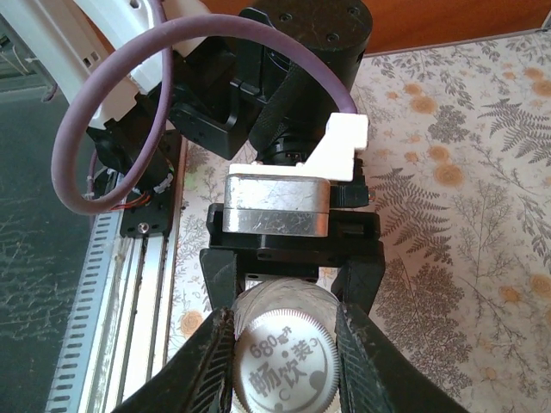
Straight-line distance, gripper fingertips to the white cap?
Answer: 15 mm
